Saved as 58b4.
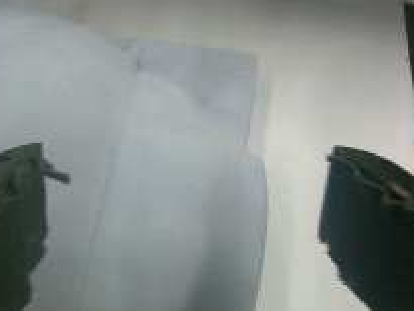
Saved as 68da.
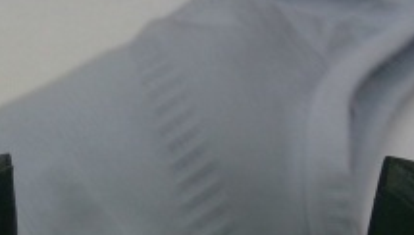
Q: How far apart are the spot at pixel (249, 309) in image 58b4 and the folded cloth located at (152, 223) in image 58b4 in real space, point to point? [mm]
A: 50 millimetres.
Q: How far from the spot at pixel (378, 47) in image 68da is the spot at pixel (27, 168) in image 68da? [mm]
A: 184 millimetres.
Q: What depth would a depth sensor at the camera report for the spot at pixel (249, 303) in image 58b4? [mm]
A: 173 millimetres.
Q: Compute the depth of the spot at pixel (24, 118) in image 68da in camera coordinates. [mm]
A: 180 millimetres.
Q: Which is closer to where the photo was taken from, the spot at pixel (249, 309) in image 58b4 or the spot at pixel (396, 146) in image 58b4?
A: The spot at pixel (249, 309) in image 58b4.
